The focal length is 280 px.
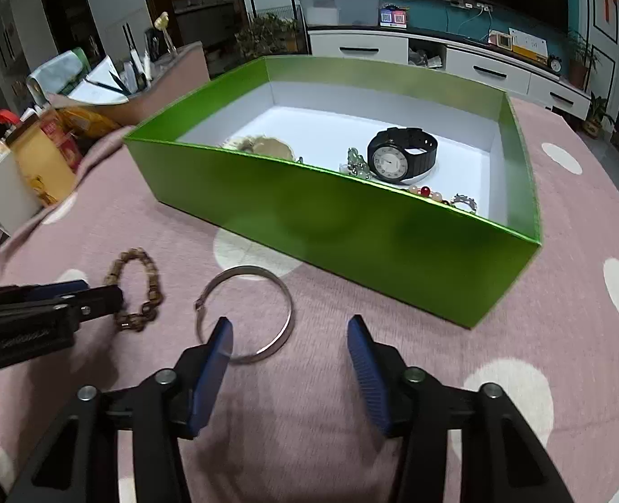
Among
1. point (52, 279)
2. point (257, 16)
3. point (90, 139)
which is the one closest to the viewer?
point (52, 279)

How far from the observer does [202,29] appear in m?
2.24

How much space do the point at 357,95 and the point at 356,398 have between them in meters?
0.28

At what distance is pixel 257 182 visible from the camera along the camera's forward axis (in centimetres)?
13.3

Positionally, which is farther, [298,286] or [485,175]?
[485,175]

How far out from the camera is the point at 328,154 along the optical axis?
0.24 m

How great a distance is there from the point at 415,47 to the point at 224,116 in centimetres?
168.1

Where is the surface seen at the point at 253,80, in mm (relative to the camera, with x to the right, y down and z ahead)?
(-62, -201, 277)

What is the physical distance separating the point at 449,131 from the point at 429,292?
0.655ft

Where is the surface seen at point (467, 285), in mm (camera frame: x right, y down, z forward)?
(71, 15, 110)

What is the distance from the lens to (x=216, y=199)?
168 millimetres

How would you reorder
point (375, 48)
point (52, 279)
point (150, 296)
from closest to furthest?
point (150, 296), point (52, 279), point (375, 48)

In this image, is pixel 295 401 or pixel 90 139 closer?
pixel 295 401

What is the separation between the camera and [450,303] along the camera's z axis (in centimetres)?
12.6

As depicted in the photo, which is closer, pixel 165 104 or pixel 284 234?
pixel 284 234

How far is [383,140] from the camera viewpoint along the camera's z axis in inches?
8.81

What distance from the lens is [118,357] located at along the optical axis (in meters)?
0.14

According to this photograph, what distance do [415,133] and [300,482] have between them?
10.66 inches

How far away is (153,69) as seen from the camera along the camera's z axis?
0.36 meters

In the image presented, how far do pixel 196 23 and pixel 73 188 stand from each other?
3.19 metres

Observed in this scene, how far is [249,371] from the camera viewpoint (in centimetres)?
13.2

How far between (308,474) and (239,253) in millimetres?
139

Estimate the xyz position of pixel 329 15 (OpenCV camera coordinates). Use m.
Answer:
(0.148, -1.390, 1.198)
